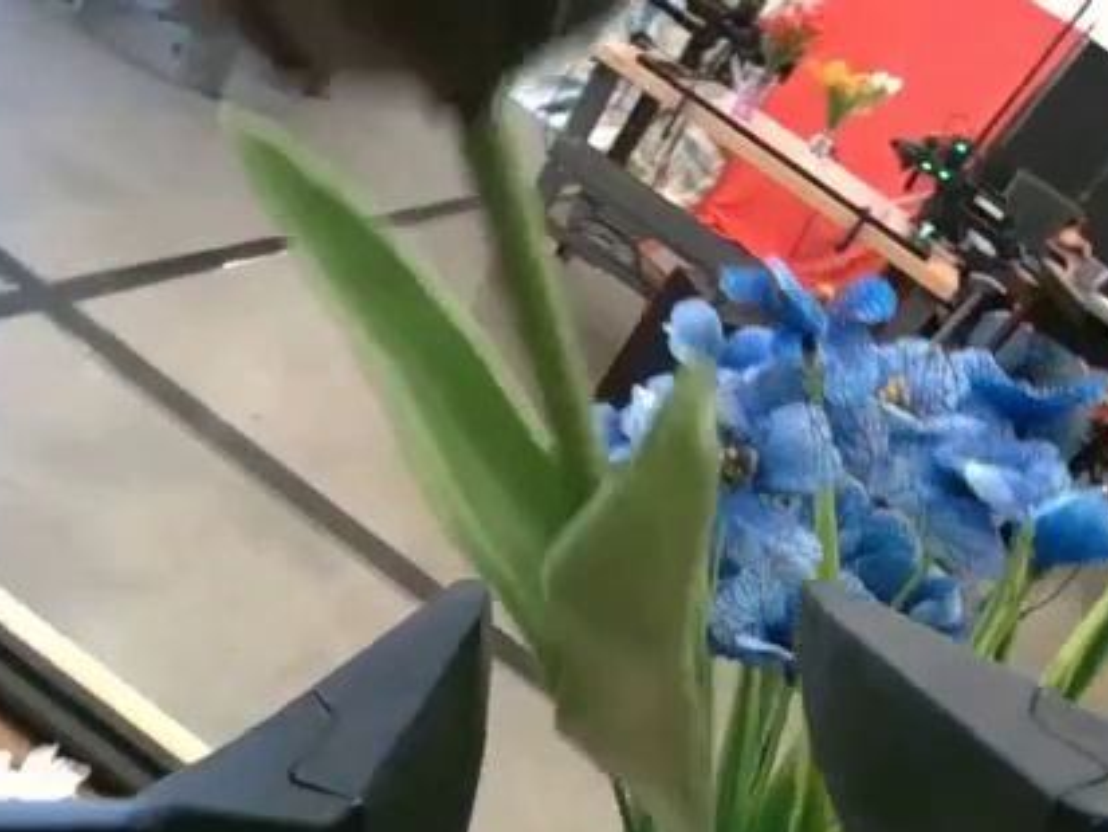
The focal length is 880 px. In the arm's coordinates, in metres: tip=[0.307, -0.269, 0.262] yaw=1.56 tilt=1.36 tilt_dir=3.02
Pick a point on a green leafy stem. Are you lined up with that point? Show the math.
Green leafy stem: at (564, 524)
Spot straight below the gripper: (666, 624)
Offset right in the picture ≈ -0.017 m
Offset up in the picture ≈ 0.006 m
Picture right, in the arm's axes = (cos(yaw), sin(yaw)) = (cos(1.56), sin(1.56)) = (0.011, 1.000)
Picture up, in the arm's axes = (-sin(yaw), cos(yaw)) = (-1.000, 0.011)
Move = offset right × picture right + offset up × picture up = -0.017 × (0.011, 1.000) + 0.006 × (-1.000, 0.011) = (-0.006, -0.017) m
Goal = tip + move = (0.307, -0.269) + (-0.006, -0.017) = (0.301, -0.286) m
Length of the move = √((-0.006)² + (-0.017)²) = 0.018 m
Lined up (within 0.02 m)? 0.018 < 0.02, so yes
